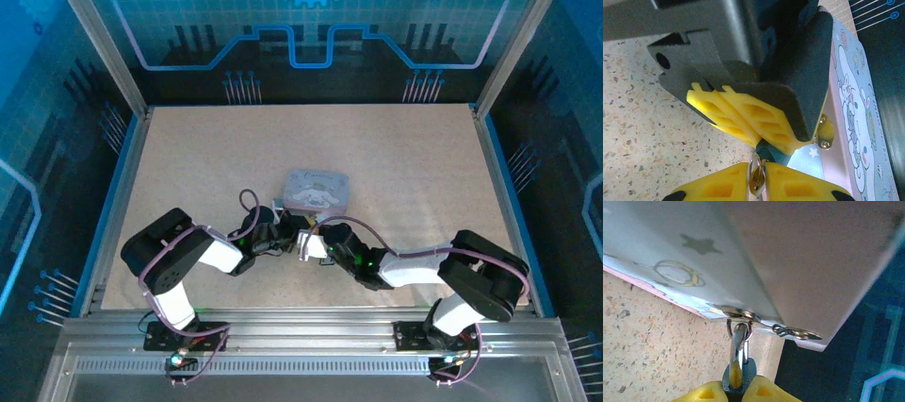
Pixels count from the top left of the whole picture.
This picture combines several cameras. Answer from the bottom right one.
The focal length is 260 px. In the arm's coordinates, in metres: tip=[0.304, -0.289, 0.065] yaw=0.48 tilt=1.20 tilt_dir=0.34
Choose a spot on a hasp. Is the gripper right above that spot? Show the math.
Hasp: pixel (741, 317)
Spot straight below the gripper: (617, 354)
Gap right in the image ~ 0.018 m
Gap up in the image ~ 0.020 m
Image right, in the arm's axes = (cos(yaw), sin(yaw)) = (cos(0.48), sin(0.48)) = (0.887, 0.462)
Image up, in the arm's axes = (-sin(yaw), cos(yaw)) = (-0.462, 0.887)
Move = gap right * image right + gap up * image up = 0.018 * (0.887, 0.462) + 0.020 * (-0.462, 0.887) = (0.007, 0.026) m
New position = tip + move = (0.304, -0.289) + (0.007, 0.026) = (0.311, -0.263) m
Distance to move = sqrt(0.007**2 + 0.026**2) = 0.027 m
Lined up (within 0.02 m)? 0.027 >= 0.02, so no
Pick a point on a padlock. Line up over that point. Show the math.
Padlock: pixel (739, 343)
Spot straight below the gripper: (617, 354)
Gap right in the image ~ 0.010 m
Gap up in the image ~ 0.016 m
Image right, in the arm's axes = (cos(yaw), sin(yaw)) = (cos(0.48), sin(0.48)) = (0.887, 0.462)
Image up, in the arm's axes = (-sin(yaw), cos(yaw)) = (-0.462, 0.887)
Move = gap right * image right + gap up * image up = 0.010 * (0.887, 0.462) + 0.016 * (-0.462, 0.887) = (0.001, 0.019) m
New position = tip + move = (0.304, -0.289) + (0.001, 0.019) = (0.305, -0.270) m
Distance to move = sqrt(0.001**2 + 0.019**2) = 0.019 m
Lined up to begin with (within 0.02 m)? 0.019 < 0.02, so yes
